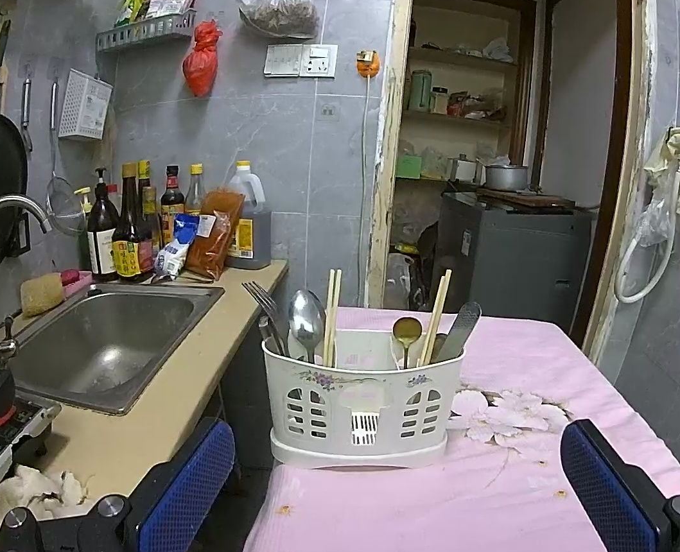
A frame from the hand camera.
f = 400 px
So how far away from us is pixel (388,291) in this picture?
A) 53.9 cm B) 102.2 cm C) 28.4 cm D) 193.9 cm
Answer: D
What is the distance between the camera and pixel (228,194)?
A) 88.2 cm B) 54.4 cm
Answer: A
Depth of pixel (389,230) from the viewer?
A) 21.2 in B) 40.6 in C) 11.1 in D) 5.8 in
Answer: B
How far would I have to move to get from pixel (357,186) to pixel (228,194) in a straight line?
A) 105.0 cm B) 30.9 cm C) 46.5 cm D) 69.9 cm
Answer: B
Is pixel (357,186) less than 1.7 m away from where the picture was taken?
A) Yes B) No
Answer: A
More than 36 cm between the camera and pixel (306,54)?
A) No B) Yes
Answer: B
